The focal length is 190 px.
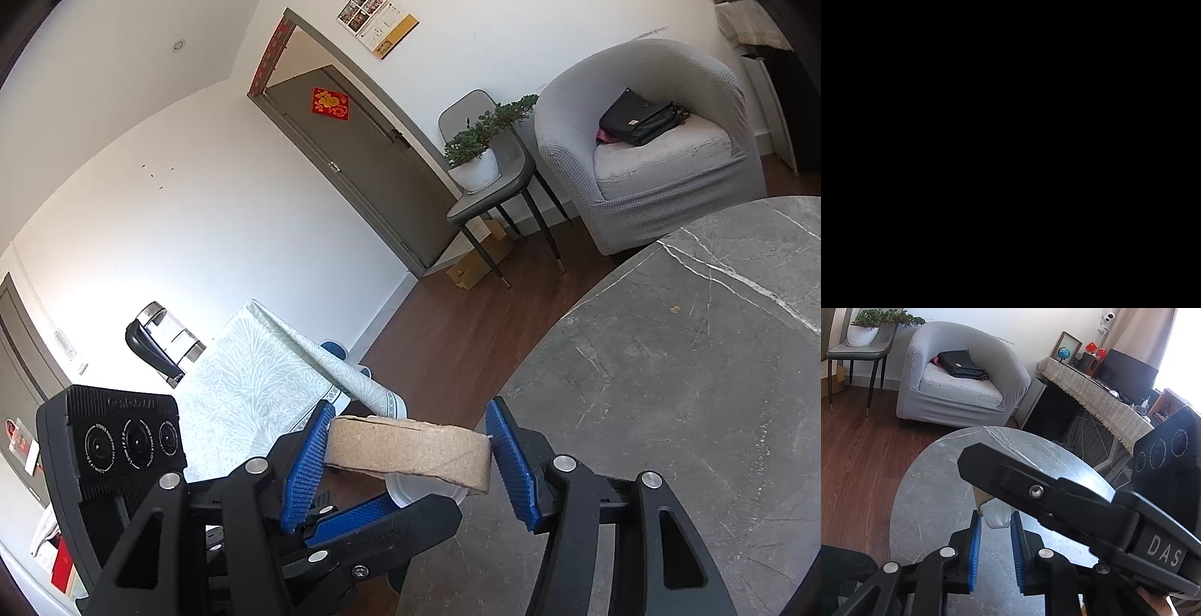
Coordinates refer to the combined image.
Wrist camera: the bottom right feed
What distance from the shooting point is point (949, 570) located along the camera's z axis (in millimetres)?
67

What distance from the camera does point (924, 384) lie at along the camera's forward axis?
0.83 m

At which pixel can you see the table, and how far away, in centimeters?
[929,498], 19.5 centimeters

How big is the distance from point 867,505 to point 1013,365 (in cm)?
106.6

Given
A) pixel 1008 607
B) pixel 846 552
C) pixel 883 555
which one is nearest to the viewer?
pixel 1008 607

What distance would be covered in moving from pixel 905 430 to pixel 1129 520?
120.3cm

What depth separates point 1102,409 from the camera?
1023mm

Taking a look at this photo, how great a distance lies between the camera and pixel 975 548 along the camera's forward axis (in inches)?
3.35

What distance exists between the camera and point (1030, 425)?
5.506 feet

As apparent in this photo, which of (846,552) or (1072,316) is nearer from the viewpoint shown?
(846,552)

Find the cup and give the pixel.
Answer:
[997, 516]

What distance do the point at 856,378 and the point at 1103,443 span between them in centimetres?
215.5

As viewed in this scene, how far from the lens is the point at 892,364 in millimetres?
1142

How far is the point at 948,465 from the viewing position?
24.6 centimetres

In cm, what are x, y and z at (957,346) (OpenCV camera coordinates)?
(-37.0, -84.0, 115.1)

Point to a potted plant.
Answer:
(861, 329)

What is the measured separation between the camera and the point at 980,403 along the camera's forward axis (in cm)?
101.7

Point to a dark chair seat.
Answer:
(827, 572)

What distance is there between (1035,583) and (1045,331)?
1776 mm

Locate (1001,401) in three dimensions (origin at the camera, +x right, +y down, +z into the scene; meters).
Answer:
(-0.050, -0.353, 1.068)

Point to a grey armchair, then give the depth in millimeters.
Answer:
(960,378), 1028 millimeters

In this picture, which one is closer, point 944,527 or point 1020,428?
point 944,527
